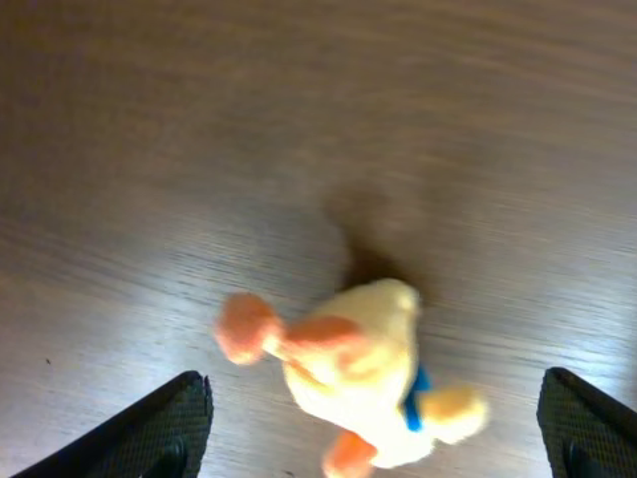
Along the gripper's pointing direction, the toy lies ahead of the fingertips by 8.0 cm.
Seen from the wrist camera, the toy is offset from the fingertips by 0.9 cm left.
